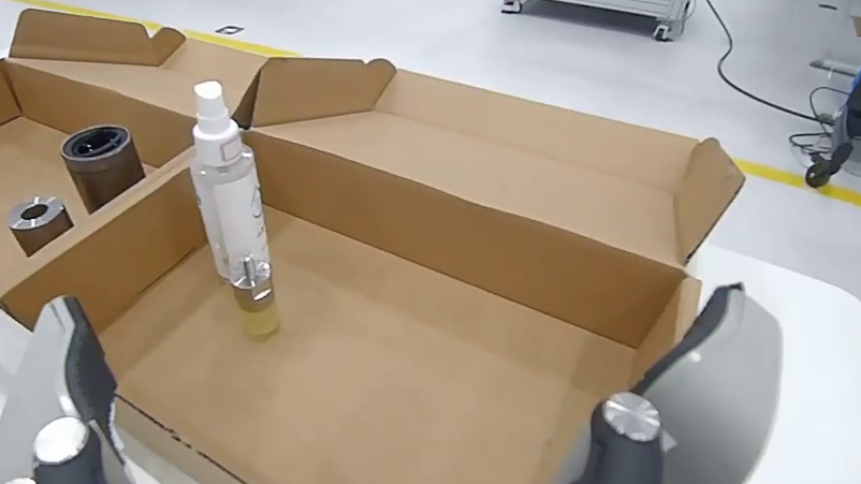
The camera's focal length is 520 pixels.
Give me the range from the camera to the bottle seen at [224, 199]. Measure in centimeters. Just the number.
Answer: 31.7
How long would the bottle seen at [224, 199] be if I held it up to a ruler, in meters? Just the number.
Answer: 0.116
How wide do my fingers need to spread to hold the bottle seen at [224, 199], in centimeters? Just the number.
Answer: 3.7
